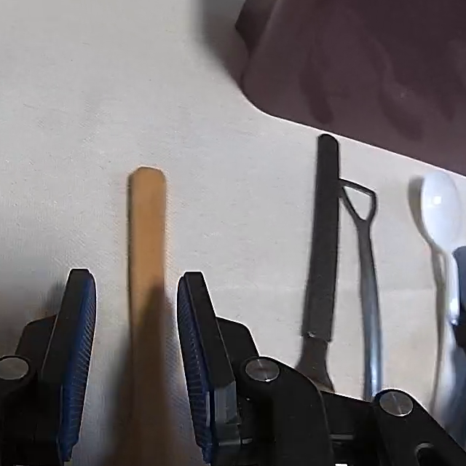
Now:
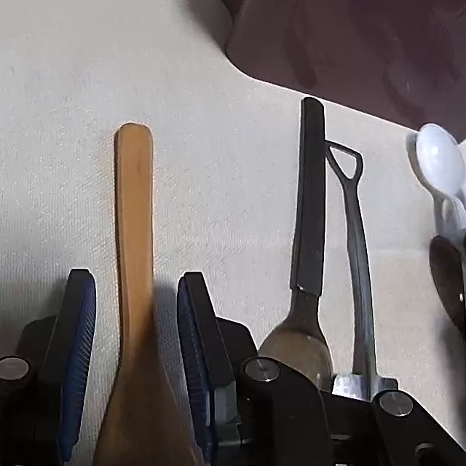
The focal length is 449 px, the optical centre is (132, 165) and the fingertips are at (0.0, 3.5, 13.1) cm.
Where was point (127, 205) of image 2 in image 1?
[140, 251]
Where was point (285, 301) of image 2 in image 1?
[296, 347]
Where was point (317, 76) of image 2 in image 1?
[333, 111]
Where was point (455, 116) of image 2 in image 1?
out of view
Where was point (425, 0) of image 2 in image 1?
[443, 34]
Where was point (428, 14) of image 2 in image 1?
[446, 48]
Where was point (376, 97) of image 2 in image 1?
[391, 132]
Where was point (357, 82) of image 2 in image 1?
[374, 117]
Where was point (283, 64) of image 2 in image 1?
[299, 98]
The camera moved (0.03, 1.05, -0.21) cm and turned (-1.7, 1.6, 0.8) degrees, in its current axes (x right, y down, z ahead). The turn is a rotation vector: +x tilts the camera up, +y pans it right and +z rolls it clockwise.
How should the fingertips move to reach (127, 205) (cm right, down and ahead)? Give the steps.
Same point in image 1: (140, 251)
Lens distortion: small
Without the rotation = (140, 251) rotated by (1.7, -1.6, -0.8) degrees = (129, 237)
Shift in y = 237 - 205 = 32 px
Pixels from centre = 237 - 165 = 72 px
Depth = (focal length * move down - pixels from centre * move ahead) / shift = (449 * 1.05 - 72 * (-0.21)) / 32 = (471.45 - (-15.12)) / 32 = 486.57 / 32 = 15.2 cm
Right of the camera = (x - centre x) * depth / focal length = (127 - 132) * 15.2 / 449 = -0.2 cm
Down from the camera = (y - centre y) * depth / focal length = (205 - 165) * 15.2 / 449 = 1.4 cm
Offset = (right, down, depth) - fingertips = (-0.2, 1.4, 15.2) - (0.0, 3.5, 13.1) = (-0.2, -2.1, 2.1) cm
Between the fingers? no
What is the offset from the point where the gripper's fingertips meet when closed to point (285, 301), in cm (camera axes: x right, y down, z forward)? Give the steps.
Same point in image 1: (296, 347)
Lens distortion: too large to triangulate
Depth: about 14.5 cm
Right of the camera: about 5.3 cm
Down from the camera: about 4.7 cm
Offset = (right, down, depth) - fingertips = (5.3, 4.7, 14.5) - (0.0, 3.5, 13.1) = (5.3, 1.2, 1.4) cm
Between the fingers? no
